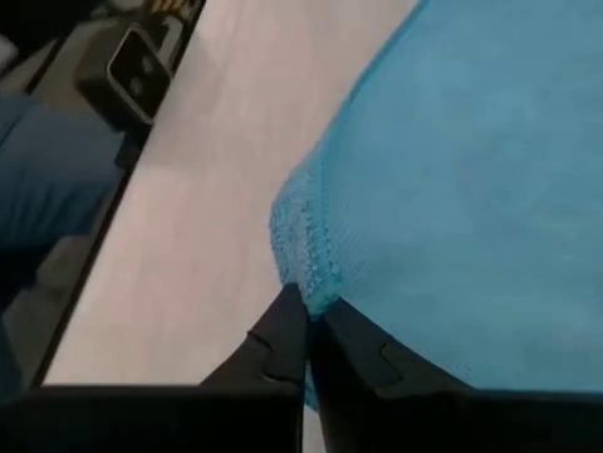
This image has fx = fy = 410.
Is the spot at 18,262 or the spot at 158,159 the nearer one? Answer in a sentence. Pretty sure it's the spot at 158,159.
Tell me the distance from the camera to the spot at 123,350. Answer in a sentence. The camera is 0.19 m from the spot at 123,350.
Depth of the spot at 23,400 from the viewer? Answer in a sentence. The camera is 0.03 m from the spot at 23,400.
